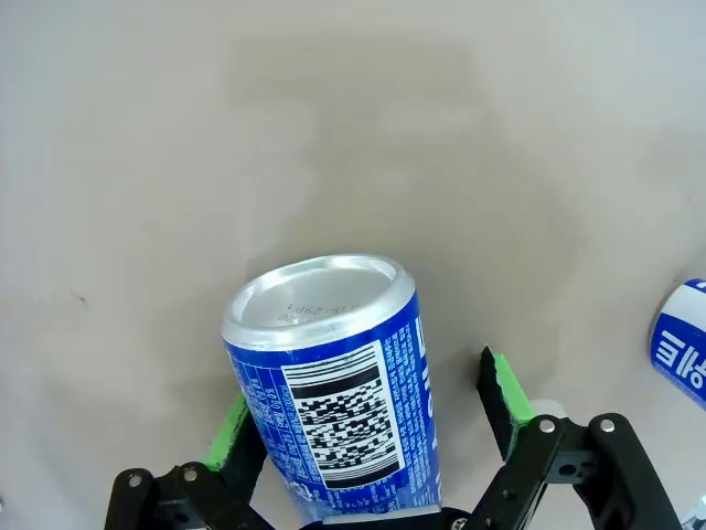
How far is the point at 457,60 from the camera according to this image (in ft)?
0.370

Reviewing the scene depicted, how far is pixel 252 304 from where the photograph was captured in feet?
0.341

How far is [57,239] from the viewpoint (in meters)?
0.118

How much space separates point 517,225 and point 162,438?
163 mm

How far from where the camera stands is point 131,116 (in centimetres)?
10.9

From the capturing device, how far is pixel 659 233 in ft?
0.450

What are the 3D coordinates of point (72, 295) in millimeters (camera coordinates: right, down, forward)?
(-105, 9, 124)

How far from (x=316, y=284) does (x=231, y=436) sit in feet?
0.168

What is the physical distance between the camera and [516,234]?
13.2 cm

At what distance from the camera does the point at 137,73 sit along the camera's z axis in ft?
0.344

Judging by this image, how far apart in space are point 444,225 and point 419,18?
6.8 cm

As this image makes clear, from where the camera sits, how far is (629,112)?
0.396ft

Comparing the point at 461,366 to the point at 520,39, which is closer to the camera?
the point at 520,39

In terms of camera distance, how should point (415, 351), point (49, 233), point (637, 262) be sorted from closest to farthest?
point (415, 351) < point (49, 233) < point (637, 262)

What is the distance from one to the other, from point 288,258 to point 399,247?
36mm

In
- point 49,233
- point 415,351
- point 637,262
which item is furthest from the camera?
point 637,262

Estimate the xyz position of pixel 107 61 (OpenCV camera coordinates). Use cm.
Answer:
(-8.1, -6.9, 10.2)

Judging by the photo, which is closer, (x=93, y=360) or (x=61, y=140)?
(x=61, y=140)

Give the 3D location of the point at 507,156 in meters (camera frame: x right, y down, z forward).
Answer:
(0.052, -0.038, 0.123)

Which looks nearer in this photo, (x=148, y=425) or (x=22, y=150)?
(x=22, y=150)

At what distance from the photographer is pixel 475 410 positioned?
15.3 cm

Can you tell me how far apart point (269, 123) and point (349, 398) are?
82mm

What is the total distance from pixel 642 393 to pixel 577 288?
0.289ft
